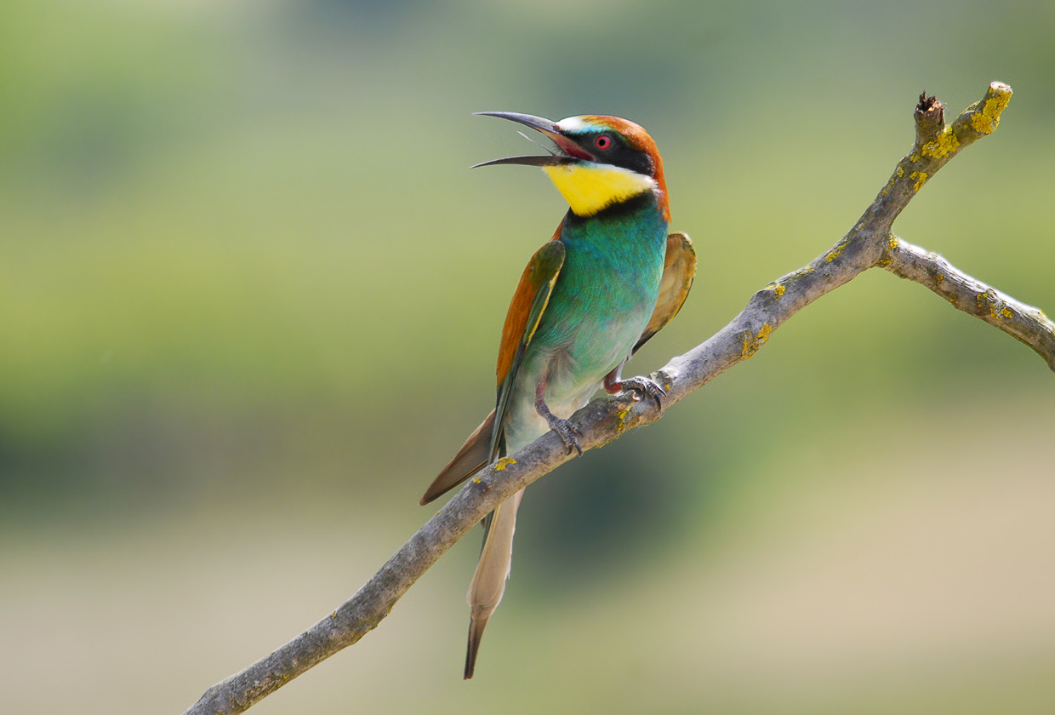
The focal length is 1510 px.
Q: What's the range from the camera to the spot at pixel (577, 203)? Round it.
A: Approximately 0.61m.
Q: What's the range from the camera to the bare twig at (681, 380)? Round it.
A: Approximately 0.56m.
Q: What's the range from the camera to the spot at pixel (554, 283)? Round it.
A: Approximately 0.61m.
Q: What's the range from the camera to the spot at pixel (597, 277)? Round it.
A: Approximately 0.62m.
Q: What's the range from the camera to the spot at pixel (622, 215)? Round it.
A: Approximately 0.61m.
